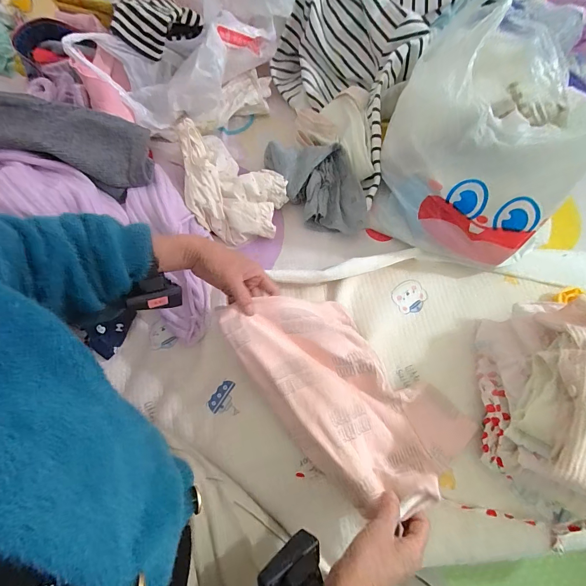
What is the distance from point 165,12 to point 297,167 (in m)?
0.32

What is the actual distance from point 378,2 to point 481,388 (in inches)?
25.47

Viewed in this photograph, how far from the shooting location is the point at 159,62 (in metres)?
0.57

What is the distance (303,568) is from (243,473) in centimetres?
16.3

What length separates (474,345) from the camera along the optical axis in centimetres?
48.6

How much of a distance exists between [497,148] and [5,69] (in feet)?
3.32

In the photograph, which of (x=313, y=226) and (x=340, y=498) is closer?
(x=340, y=498)

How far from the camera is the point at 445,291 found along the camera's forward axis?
52.9 cm

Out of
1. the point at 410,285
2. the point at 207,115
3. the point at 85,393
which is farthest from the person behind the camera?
the point at 207,115

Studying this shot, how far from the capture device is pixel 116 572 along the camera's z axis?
0.20 metres

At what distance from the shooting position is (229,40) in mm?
531

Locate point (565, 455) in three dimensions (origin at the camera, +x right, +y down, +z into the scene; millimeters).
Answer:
(279, 166, 331)

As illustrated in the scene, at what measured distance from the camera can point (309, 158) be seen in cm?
54.5

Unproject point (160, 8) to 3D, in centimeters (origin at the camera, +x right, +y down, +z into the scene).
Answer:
(-21.9, -47.3, 53.6)

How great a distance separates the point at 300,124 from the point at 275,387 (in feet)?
1.57

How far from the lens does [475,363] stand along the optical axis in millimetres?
475

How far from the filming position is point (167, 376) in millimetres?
507

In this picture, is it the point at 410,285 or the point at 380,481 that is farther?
the point at 410,285

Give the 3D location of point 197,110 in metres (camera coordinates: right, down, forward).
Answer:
(-0.181, -0.344, 0.609)

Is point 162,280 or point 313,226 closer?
point 162,280

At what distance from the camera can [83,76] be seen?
0.48 m

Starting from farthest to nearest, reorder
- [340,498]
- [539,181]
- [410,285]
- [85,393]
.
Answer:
[410,285] → [340,498] → [539,181] → [85,393]
